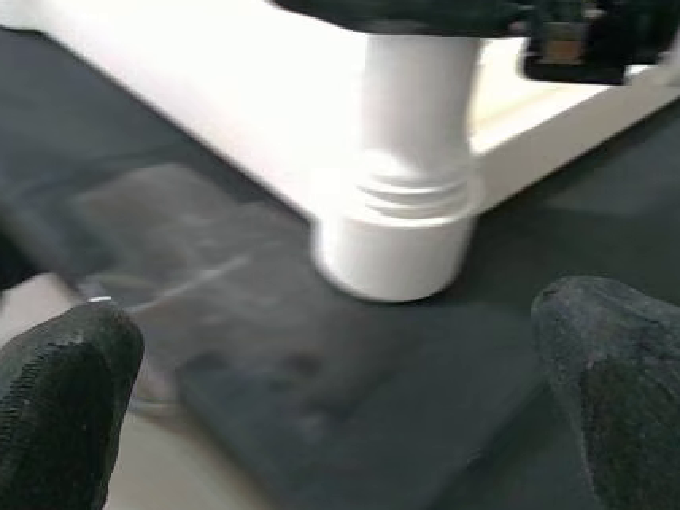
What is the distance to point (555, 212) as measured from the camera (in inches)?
10.82

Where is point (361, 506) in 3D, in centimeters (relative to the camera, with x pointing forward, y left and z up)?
(16.8, -0.6, -6.5)

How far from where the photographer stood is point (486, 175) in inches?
10.05

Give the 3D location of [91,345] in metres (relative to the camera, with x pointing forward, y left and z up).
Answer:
(0.082, 0.032, -0.012)

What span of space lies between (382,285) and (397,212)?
27 mm

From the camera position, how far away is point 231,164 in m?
0.284

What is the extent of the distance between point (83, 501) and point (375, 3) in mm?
129

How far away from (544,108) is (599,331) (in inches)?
8.42

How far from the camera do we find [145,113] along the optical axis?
0.314m

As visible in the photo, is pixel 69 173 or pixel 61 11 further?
pixel 61 11

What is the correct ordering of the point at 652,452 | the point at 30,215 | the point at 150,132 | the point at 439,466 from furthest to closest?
the point at 150,132, the point at 30,215, the point at 439,466, the point at 652,452

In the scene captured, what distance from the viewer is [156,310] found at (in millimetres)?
216

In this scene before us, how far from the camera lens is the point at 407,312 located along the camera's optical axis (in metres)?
0.222

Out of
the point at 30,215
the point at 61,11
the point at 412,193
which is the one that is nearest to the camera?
the point at 412,193

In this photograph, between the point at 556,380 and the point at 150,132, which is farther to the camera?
the point at 150,132

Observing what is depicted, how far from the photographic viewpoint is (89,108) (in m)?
0.314

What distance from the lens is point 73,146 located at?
287 mm

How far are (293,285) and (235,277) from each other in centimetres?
2.1

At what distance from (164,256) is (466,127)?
0.116 metres

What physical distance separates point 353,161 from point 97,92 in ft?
0.608

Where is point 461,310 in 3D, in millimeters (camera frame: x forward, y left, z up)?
(225, -42, -19)

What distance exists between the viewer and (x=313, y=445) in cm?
18.0

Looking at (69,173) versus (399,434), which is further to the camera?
(69,173)
